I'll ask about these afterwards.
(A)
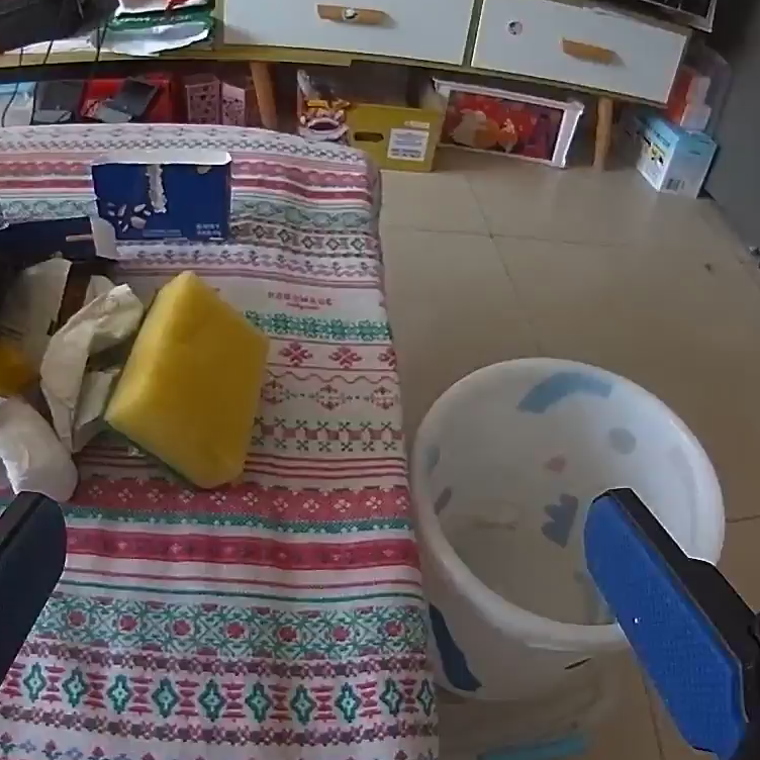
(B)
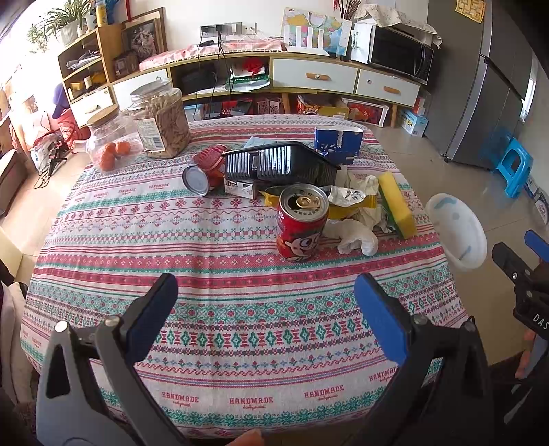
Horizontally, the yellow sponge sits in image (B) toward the right.
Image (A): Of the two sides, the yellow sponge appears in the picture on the left.
